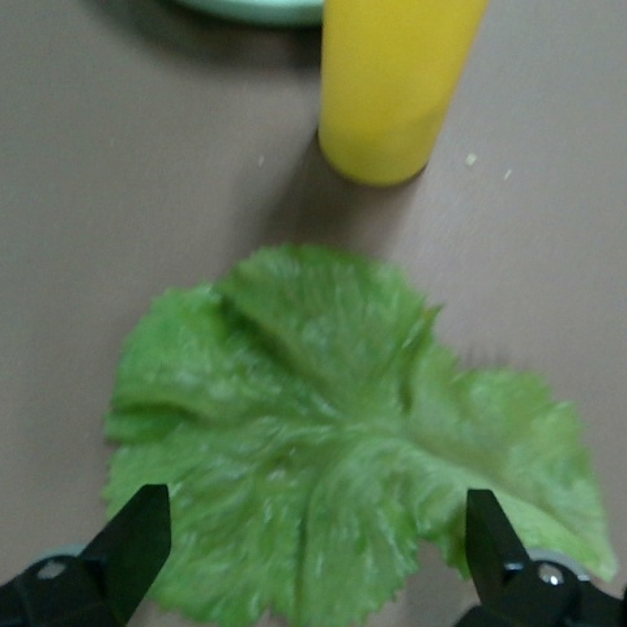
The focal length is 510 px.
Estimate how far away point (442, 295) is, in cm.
19.2
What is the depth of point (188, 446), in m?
0.16
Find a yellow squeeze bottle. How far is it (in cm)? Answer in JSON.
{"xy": [395, 55], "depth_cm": 14.9}
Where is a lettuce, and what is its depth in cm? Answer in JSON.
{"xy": [319, 438], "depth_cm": 16.0}
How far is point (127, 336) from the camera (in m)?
0.18
